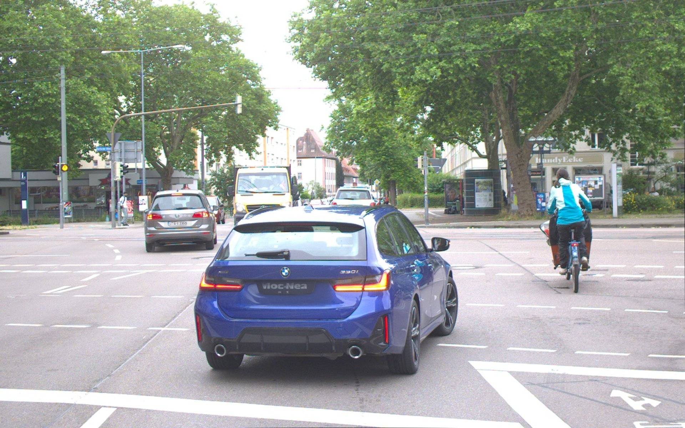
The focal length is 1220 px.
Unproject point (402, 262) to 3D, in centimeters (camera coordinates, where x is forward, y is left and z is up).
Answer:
(967, -49, -41)

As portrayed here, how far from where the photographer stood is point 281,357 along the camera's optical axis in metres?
9.47

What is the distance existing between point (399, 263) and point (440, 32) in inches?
1730

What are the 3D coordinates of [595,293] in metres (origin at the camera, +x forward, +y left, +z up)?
(17.70, -3.70, -1.21)

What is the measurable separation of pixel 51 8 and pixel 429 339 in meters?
70.0

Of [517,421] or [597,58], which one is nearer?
[517,421]

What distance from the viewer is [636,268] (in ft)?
71.6

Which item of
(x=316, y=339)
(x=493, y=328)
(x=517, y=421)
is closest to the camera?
(x=517, y=421)

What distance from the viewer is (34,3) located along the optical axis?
7413cm

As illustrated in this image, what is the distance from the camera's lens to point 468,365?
1141 centimetres

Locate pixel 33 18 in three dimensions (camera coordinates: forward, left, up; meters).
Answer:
(71.18, 17.85, 11.04)

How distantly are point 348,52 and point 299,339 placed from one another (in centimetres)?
4728

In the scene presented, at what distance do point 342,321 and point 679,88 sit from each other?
50.0 meters

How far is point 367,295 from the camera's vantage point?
9.53 metres

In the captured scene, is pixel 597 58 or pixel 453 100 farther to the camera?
pixel 453 100

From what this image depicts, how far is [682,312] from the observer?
50.8ft

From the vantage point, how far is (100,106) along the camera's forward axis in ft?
244

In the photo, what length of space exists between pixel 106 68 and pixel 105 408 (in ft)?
232

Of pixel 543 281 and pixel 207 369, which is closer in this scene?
pixel 207 369

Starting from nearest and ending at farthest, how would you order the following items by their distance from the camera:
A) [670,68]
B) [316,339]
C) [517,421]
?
[517,421] < [316,339] < [670,68]

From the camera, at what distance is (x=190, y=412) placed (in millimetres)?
8760

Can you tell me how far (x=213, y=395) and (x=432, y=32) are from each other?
148 ft

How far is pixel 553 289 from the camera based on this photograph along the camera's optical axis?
18.4 m
